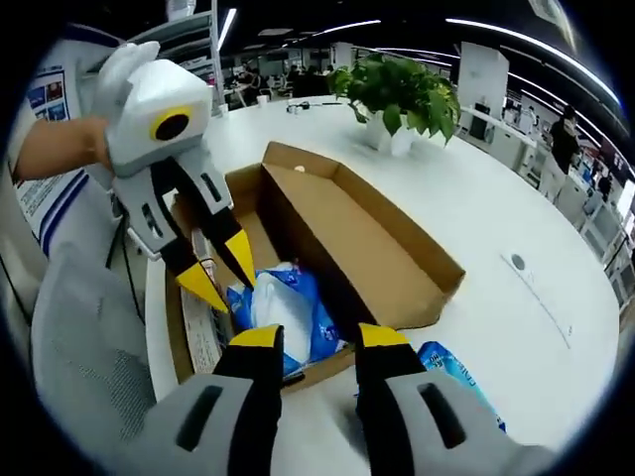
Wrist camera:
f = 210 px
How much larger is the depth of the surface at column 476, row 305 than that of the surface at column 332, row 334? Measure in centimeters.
5.4 centimeters
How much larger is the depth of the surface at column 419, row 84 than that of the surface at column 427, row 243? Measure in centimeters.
10.2 centimeters
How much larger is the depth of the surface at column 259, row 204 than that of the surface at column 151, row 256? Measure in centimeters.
24.2 centimeters
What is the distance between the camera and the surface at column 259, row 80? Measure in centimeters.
418.9 centimeters
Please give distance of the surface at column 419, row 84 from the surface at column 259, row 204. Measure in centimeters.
45.4 centimeters
